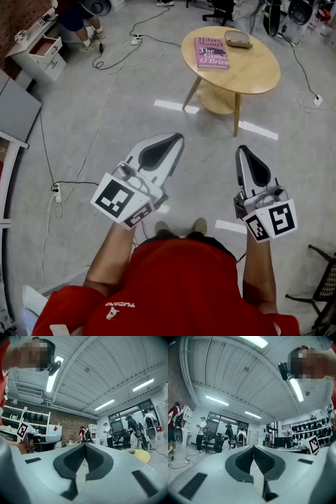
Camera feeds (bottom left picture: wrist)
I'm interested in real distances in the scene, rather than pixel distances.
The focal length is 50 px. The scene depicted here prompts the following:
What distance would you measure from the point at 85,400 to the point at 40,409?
251.0cm

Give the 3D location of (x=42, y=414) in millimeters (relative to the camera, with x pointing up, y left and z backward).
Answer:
(192, 1557, -1514)

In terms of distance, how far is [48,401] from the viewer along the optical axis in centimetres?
204.5

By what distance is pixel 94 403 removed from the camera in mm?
2674

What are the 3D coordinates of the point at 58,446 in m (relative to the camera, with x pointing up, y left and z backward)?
(-1.015, 0.997, -1.644)

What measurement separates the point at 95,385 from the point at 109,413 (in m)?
2.988

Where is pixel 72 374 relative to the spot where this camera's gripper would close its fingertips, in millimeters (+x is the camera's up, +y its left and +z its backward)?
(1567, 392, -1177)

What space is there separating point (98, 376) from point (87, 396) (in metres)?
1.108

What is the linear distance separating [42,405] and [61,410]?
105.9 centimetres

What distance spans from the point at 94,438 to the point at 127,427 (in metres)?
2.641

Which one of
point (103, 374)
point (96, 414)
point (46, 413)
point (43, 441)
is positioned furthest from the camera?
point (96, 414)

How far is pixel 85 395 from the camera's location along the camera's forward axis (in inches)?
89.20

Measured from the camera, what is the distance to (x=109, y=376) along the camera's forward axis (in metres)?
1.332

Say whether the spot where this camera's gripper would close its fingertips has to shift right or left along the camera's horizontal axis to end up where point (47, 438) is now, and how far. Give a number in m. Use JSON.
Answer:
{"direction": "left", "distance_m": 0.127}

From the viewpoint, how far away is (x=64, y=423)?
8.943 feet

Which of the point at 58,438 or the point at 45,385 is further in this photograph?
the point at 45,385

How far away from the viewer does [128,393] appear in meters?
2.008

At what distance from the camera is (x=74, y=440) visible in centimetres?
281.3

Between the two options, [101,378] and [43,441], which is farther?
[101,378]

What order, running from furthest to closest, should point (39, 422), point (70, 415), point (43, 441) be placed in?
point (70, 415)
point (39, 422)
point (43, 441)

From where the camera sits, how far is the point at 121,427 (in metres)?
3.186

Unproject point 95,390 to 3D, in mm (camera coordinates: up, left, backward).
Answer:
(1333, -498, -2009)

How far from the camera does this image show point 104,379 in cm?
146.1

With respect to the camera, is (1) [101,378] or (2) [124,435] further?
(2) [124,435]

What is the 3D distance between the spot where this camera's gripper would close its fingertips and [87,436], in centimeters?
220.4

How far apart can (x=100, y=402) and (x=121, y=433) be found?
6.927 ft

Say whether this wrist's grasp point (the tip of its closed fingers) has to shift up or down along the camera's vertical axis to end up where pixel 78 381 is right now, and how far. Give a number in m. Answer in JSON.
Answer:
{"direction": "up", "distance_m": 1.490}
